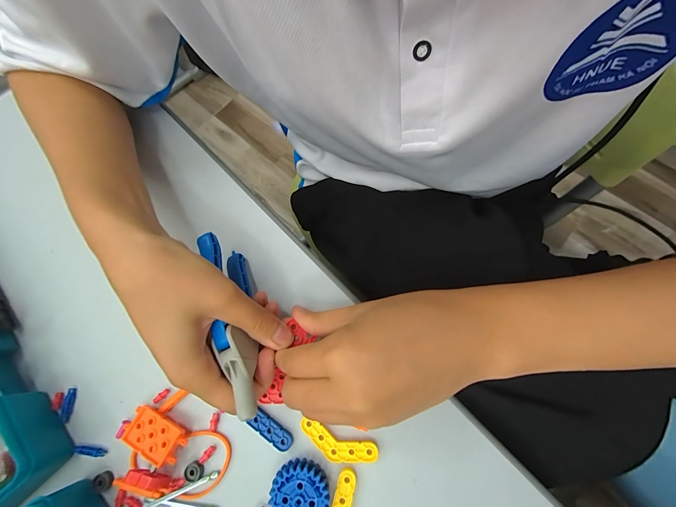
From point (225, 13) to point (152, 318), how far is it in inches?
7.32

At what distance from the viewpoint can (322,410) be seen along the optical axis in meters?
0.15

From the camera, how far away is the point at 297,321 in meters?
0.22

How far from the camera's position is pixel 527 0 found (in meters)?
0.15

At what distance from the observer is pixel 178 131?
1.026 ft

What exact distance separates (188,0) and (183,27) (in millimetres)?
16

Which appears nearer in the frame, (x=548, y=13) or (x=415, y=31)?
(x=548, y=13)

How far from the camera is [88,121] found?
0.23m

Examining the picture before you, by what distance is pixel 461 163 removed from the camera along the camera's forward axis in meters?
0.25

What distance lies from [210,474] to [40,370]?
17.1cm

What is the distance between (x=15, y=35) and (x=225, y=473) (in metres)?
0.36

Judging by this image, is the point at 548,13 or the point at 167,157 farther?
the point at 167,157

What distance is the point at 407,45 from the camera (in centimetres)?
18.1

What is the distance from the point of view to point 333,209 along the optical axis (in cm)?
37.9

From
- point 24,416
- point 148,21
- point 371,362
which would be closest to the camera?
point 371,362

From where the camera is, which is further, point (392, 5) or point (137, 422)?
point (137, 422)

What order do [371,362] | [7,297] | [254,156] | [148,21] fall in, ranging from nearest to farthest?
1. [371,362]
2. [148,21]
3. [7,297]
4. [254,156]

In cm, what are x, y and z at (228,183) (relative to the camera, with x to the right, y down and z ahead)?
(-10.9, -6.9, 29.4)

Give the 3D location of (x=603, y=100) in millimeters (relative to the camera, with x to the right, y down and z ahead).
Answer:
(172, -99, 193)

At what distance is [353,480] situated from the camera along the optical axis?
20.7cm

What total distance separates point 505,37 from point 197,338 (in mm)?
245

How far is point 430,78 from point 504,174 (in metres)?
0.12

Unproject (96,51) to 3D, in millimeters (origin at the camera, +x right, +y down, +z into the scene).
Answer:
(-178, -148, 219)
